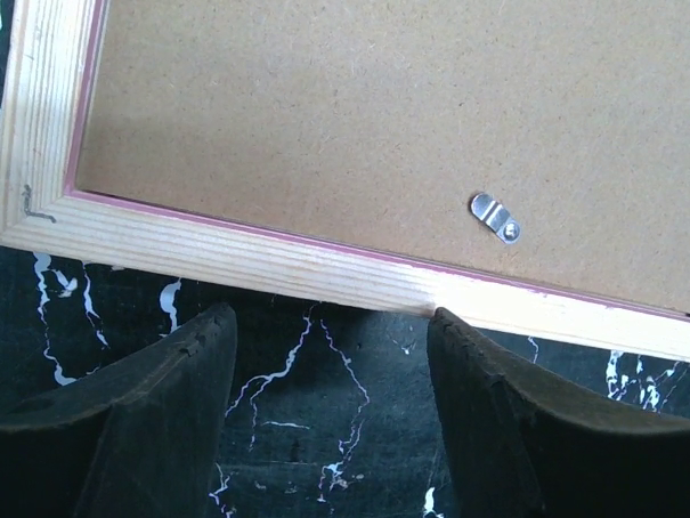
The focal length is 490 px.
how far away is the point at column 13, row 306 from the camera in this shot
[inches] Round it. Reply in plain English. The camera is separated from the point at column 13, row 306 by 5 in.
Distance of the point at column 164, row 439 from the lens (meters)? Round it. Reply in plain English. In camera coordinates, the point at column 164, row 439 has a depth of 0.09 m.
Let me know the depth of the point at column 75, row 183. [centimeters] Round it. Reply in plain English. From the lens, the point at column 75, row 183 is about 13 cm away.
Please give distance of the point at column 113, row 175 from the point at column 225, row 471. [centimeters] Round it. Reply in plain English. The distance separating the point at column 113, row 175 and the point at column 225, row 471 is roughly 10 cm.
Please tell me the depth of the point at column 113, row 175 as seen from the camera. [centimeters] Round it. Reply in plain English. The range from the camera to the point at column 113, row 175 is 13 cm.
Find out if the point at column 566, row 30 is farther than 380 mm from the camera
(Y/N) N
